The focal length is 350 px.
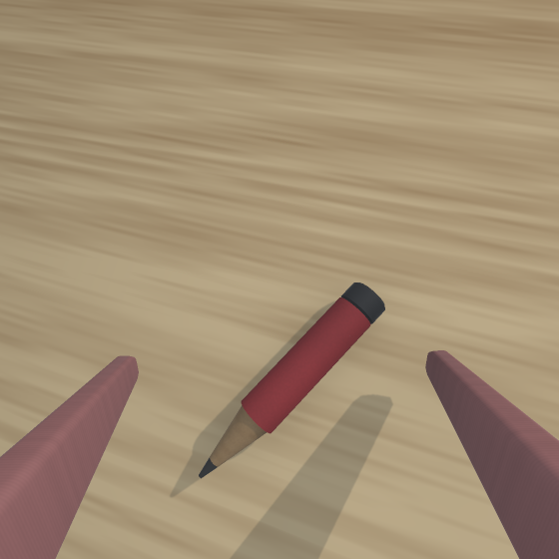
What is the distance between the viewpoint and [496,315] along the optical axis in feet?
0.429

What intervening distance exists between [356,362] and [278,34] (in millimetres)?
170

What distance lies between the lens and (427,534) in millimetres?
115

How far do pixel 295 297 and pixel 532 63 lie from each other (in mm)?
152

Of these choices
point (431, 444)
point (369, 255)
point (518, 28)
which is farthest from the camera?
point (518, 28)

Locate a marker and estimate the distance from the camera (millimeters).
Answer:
(298,371), 120 millimeters

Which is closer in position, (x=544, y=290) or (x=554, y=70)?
(x=544, y=290)

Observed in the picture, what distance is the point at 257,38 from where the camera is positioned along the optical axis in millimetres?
184

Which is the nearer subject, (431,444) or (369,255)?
(431,444)

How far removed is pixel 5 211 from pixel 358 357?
183 mm

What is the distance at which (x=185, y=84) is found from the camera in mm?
182

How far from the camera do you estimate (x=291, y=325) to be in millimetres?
140

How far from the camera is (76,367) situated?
0.146 meters

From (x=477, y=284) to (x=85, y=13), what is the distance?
0.260 m

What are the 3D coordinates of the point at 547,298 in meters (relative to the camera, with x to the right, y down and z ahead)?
(0.100, 0.007, 0.130)

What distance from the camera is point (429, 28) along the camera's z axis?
0.172 meters

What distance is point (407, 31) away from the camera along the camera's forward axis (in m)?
0.173

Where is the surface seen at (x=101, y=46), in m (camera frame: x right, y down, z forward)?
(-0.101, -0.132, 0.198)
